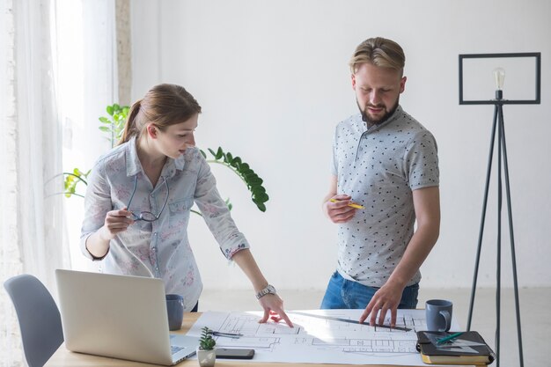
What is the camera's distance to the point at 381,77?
2.14m

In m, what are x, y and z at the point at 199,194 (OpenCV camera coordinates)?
(-0.27, 0.04, 2.28)

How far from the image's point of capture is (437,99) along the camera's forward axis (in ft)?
17.9

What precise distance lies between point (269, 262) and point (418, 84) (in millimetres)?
1964

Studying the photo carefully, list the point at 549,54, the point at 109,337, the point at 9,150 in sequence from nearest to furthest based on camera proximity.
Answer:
the point at 109,337
the point at 9,150
the point at 549,54

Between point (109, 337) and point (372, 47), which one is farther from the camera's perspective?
point (372, 47)

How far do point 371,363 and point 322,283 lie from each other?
395 cm

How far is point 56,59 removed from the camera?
144 inches

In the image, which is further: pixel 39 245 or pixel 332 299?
pixel 39 245

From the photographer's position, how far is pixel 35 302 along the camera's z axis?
2213 millimetres

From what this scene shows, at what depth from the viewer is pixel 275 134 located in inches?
220

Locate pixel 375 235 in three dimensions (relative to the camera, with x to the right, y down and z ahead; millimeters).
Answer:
(338, 176, 2211)

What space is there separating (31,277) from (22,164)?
125cm

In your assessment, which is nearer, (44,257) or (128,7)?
(44,257)

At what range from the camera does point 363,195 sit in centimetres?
221

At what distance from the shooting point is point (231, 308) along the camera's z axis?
5.04m

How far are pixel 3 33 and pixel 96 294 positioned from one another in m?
1.99

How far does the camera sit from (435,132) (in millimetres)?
5480

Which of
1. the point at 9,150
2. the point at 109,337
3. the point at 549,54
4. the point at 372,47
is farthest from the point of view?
the point at 549,54

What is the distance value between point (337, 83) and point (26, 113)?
9.40 ft

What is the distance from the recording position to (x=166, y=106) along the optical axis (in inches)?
82.6

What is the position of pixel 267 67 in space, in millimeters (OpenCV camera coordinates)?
(-71, -985, 5543)

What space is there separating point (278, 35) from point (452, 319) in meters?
3.91
